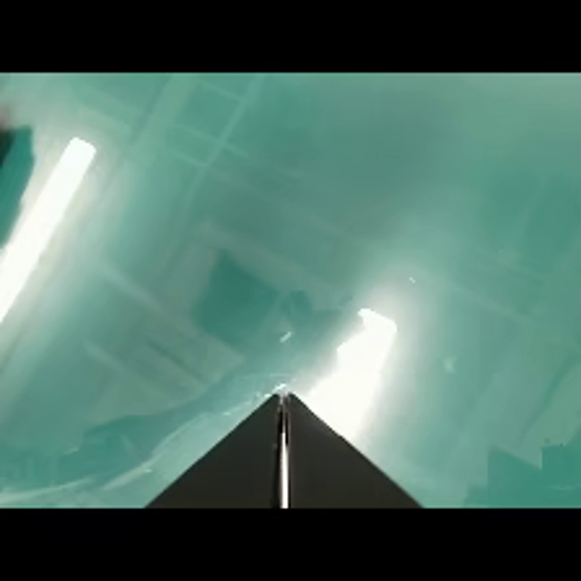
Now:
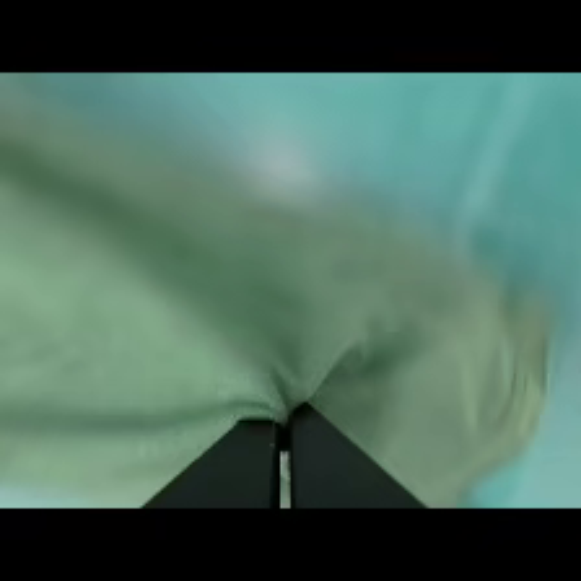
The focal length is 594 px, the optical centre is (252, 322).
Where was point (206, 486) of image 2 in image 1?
on the gripper
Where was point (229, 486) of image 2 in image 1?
on the gripper
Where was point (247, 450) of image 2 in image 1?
on the gripper
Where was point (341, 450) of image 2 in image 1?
on the gripper
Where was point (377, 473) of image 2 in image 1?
on the gripper
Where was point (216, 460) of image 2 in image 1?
on the gripper
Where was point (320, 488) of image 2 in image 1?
on the gripper
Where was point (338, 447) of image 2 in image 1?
on the gripper
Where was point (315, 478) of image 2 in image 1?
on the gripper
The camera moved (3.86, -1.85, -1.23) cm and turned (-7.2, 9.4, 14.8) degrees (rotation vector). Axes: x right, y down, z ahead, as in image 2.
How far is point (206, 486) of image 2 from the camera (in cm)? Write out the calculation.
Match in image 1: it moves with the camera, so can't triangulate
Estimated depth ~ 11.1 cm
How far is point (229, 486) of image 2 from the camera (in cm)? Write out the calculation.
Match in image 1: it moves with the camera, so can't triangulate
Estimated depth ~ 11.1 cm
